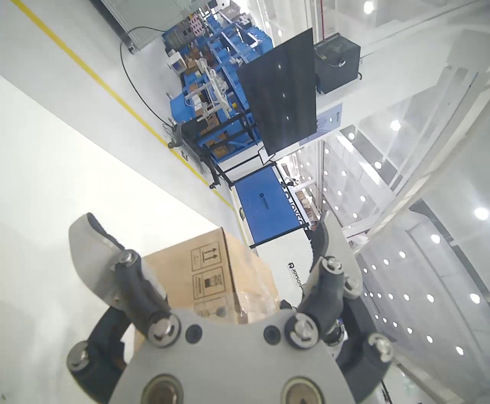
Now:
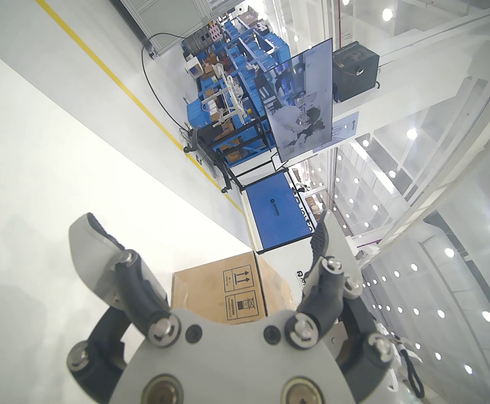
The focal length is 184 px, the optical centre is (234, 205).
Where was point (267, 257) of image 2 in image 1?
[258, 250]
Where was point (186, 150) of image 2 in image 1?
[170, 145]
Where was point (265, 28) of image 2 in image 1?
[248, 22]
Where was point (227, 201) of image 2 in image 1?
[216, 197]
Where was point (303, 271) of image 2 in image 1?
[294, 262]
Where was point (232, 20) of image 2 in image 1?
[214, 14]
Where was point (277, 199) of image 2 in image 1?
[266, 193]
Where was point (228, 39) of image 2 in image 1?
[211, 34]
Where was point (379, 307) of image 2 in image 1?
[371, 294]
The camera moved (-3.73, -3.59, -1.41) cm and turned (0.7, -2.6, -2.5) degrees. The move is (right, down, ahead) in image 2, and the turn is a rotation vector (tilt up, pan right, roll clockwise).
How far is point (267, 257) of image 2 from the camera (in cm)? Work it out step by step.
In image 1: (258, 250)
Lens distortion: small
With the camera's turn undone = (258, 250) rotated by (-0.7, 2.6, 2.5) degrees = (265, 254)
Parallax in y = 254 - 257 = -3 px, too small to triangulate
Depth by eye: about 325.4 cm
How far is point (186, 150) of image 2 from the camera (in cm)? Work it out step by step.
In image 1: (170, 145)
Lens distortion: small
With the camera's turn undone = (170, 145) rotated by (-0.7, 2.6, 2.5) degrees = (182, 146)
Parallax in x = 182 - 186 = -4 px, too small to triangulate
Depth by eye: about 217.4 cm
